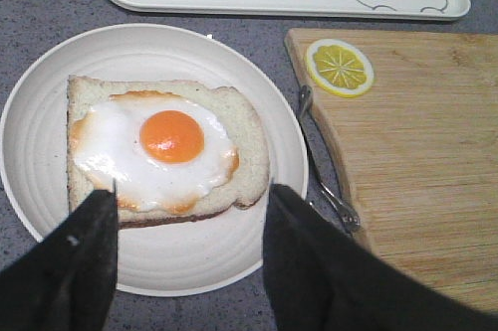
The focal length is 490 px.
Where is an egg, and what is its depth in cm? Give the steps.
Position in the image: (164, 148)
Edge pixels: (111, 96), (195, 203)
Span in the image = √((195 − 111)² + (203 − 96)²) = 136 px
Actual span ≈ 8.9 cm
Distance = focal length × actual span / span in the image = 490 × 8.9 / 136 = 32.1 cm
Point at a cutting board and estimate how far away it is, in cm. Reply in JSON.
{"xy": [417, 145], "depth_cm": 37.5}
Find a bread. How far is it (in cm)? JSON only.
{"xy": [242, 191], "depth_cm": 31.8}
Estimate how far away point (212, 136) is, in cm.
32.7
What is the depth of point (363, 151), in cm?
35.9
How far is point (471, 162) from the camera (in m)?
0.378
